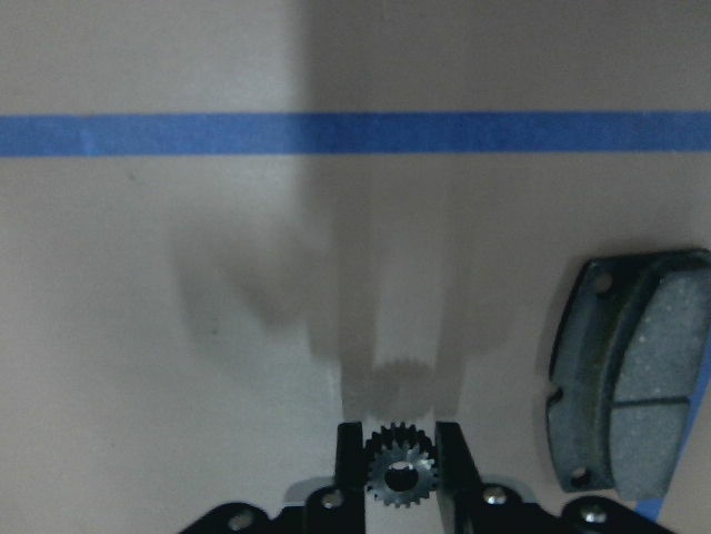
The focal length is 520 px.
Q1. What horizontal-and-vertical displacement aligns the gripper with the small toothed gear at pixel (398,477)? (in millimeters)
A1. Left by 1 mm and down by 2 mm.

